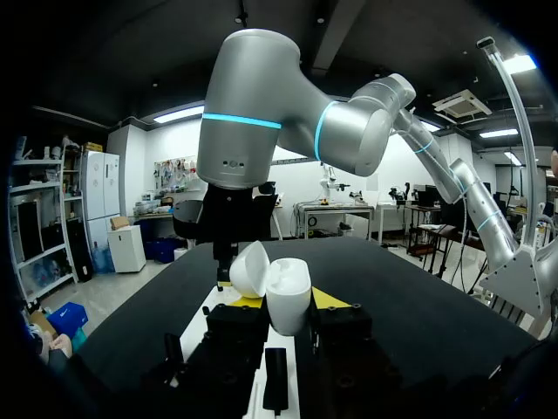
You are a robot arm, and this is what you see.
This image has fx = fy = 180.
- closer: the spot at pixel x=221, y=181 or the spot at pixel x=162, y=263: The spot at pixel x=221, y=181.
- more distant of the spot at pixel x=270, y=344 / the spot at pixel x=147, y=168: The spot at pixel x=147, y=168.
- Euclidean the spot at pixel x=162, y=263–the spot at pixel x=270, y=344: 287 centimeters.
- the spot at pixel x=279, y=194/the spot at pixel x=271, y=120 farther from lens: The spot at pixel x=279, y=194.
